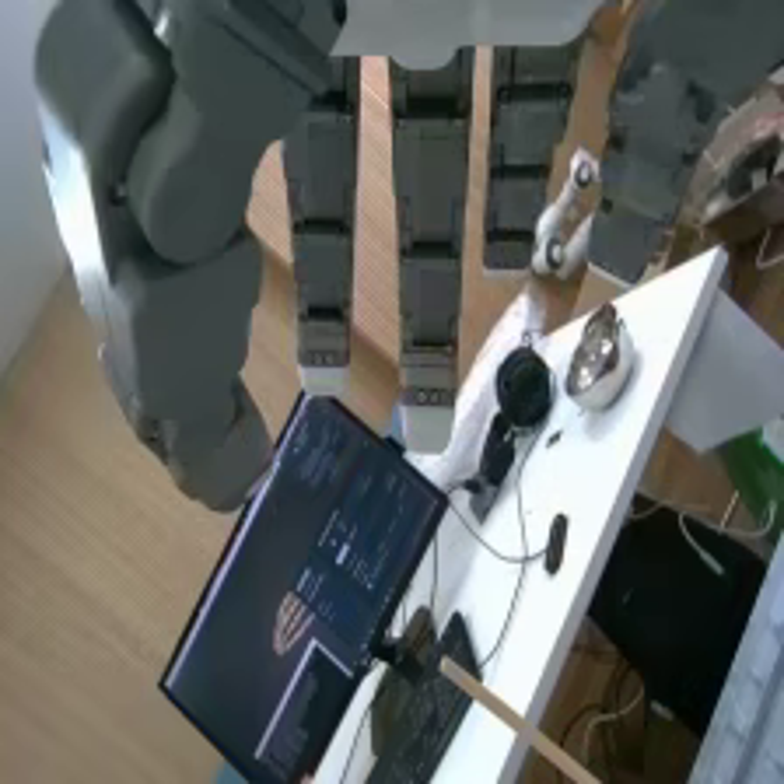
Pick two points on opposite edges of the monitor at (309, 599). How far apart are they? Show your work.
True size ≈ 32.6 cm
Edges: (223, 557), (382, 636)
Size in pixels = √((382 − 223)² + (636 − 557)²) = 178 px
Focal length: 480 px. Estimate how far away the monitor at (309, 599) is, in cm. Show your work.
Distance = focal length × true size / size in pixels = 480 × 32.6 / 178 = 87.9 cm
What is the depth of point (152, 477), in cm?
245.8
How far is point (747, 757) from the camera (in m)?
0.262
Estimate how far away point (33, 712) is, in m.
2.330
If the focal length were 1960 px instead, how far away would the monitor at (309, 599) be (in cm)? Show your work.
Distance = focal length × true size / size in pixels = 1960 × 32.6 / 178 = 359.0 cm
